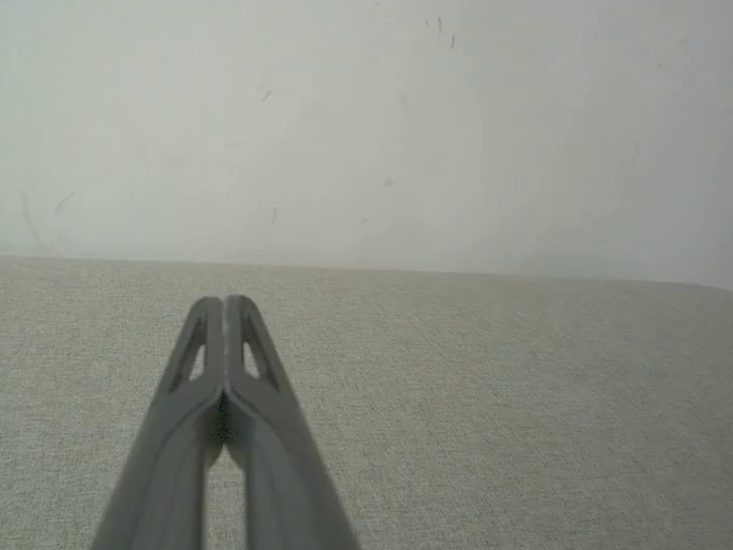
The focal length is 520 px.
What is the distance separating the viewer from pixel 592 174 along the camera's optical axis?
67.3 cm

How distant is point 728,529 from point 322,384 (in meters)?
0.216

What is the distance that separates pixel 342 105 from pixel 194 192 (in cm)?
17.6

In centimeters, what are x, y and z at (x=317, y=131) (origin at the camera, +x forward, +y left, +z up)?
(53.0, 5.1, 14.8)

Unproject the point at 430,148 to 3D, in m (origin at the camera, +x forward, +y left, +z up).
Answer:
(0.583, -0.066, 0.137)

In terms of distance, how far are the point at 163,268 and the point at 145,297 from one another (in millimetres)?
62

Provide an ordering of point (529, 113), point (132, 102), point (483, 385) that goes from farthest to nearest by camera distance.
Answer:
point (529, 113), point (132, 102), point (483, 385)

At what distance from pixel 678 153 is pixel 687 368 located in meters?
0.360

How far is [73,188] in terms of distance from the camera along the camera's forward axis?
47.0 centimetres

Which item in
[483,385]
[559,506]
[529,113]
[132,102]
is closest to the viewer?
[559,506]

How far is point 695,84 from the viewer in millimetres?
655

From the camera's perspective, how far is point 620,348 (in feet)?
1.459

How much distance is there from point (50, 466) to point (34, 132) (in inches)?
14.36

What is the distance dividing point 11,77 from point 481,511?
49.3 cm

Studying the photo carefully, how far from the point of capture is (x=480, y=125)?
0.591 metres

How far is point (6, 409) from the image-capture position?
22.4 centimetres

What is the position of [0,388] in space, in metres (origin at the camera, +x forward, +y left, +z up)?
(0.234, 0.190, -0.060)

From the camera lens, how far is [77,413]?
233 mm

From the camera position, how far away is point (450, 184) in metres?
0.615

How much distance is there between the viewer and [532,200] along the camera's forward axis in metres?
0.664

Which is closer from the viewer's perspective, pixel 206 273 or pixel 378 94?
pixel 206 273

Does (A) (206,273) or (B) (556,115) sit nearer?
(A) (206,273)
